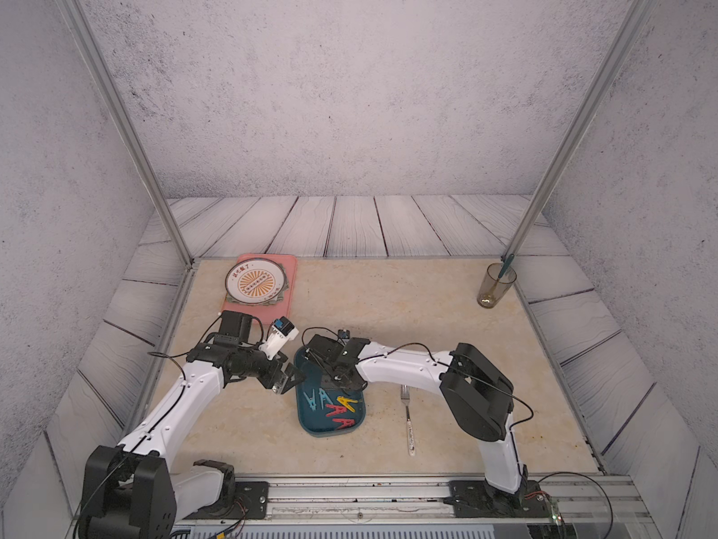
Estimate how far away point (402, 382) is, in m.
0.582
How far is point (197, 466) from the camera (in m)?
0.654
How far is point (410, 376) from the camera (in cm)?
55.8
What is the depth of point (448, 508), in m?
0.736
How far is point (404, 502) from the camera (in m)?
0.756
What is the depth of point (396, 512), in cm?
73.3
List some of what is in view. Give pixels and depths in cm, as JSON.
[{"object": "aluminium mounting rail", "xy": [408, 499], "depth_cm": 75.9}, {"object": "silver fork", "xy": [405, 397], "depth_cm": 90.5}]
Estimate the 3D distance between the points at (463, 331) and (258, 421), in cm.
64.9
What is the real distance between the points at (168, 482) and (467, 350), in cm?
45.8
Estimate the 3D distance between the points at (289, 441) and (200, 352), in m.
0.376
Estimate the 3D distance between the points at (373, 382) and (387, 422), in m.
0.294
